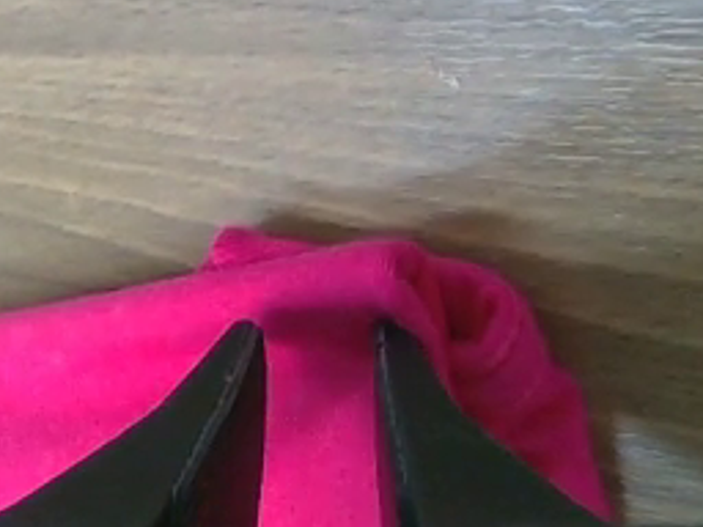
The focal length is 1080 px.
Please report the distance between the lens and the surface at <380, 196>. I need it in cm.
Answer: 15.6 centimeters
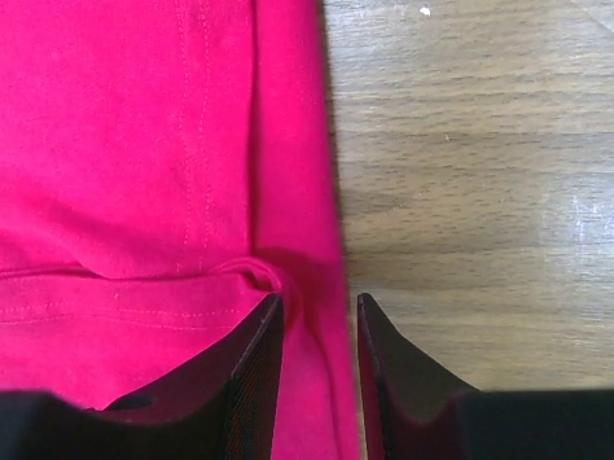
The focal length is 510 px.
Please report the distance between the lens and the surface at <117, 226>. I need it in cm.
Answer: 18.4 centimeters
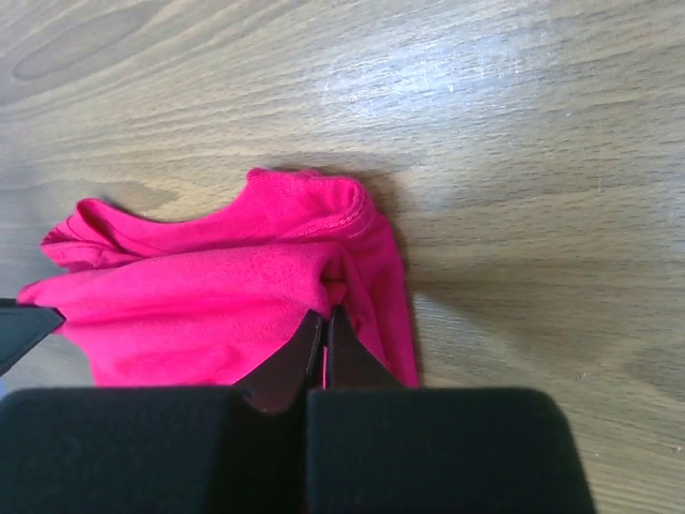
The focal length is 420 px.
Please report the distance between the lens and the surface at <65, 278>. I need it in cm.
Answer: 25.6 centimeters
